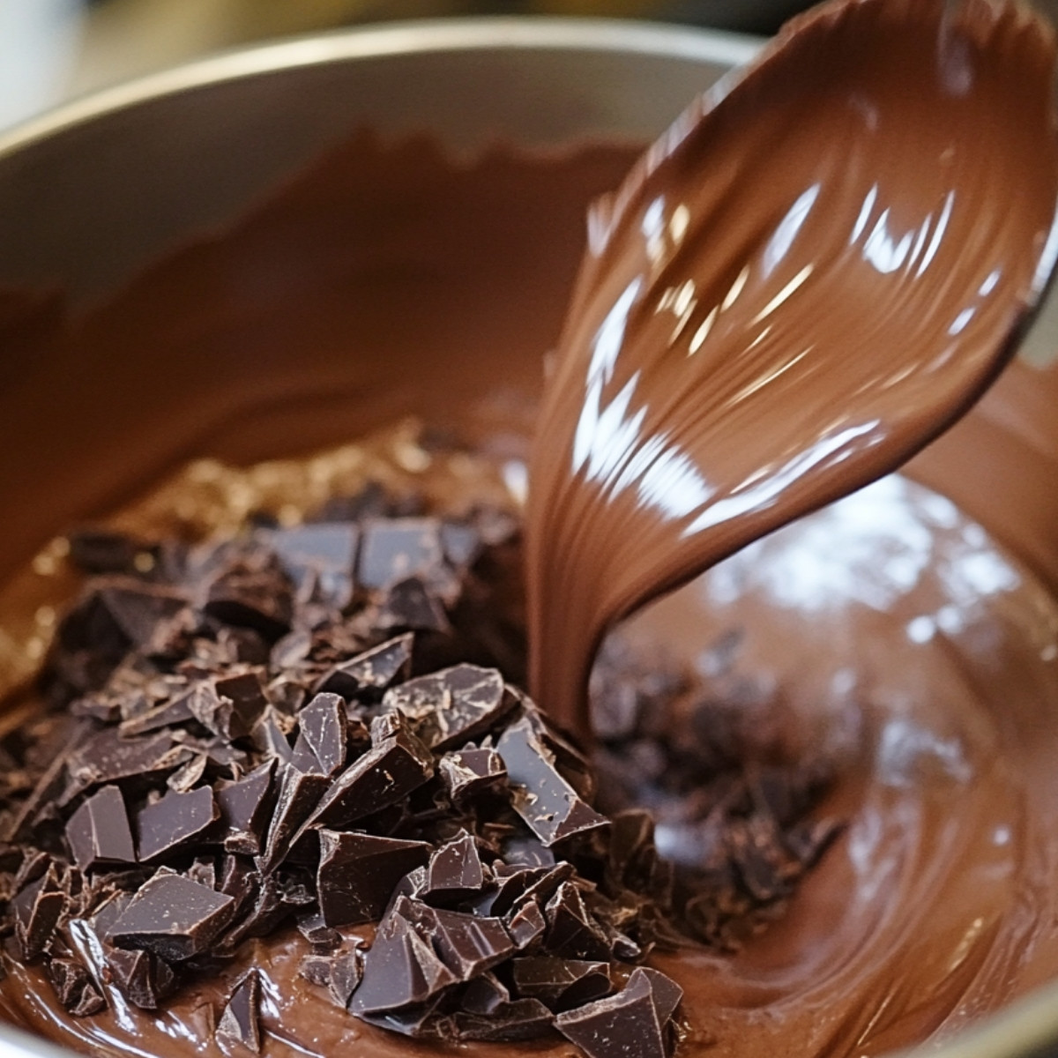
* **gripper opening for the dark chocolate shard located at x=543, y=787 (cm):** 0.9
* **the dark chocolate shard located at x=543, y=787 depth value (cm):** 29.2
